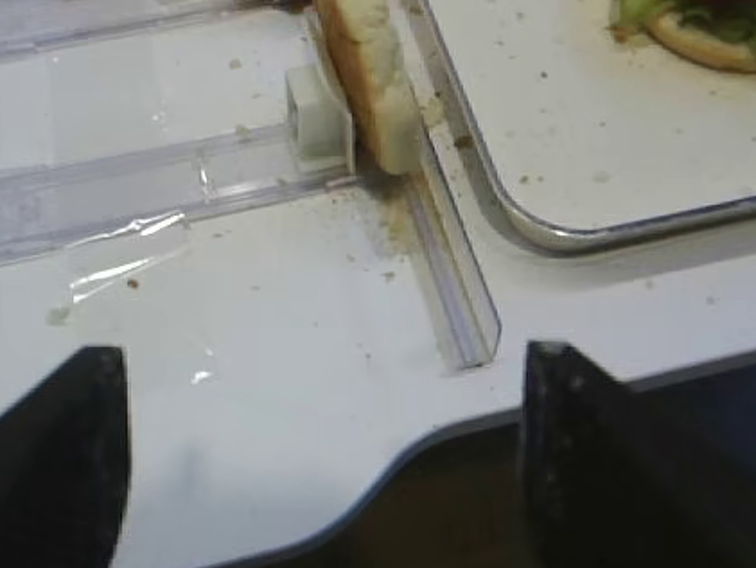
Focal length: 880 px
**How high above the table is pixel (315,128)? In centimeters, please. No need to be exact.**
3 centimeters

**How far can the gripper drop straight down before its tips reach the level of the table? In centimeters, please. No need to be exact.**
17 centimeters

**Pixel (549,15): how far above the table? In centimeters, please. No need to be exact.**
0 centimeters

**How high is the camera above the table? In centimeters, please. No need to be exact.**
28 centimeters

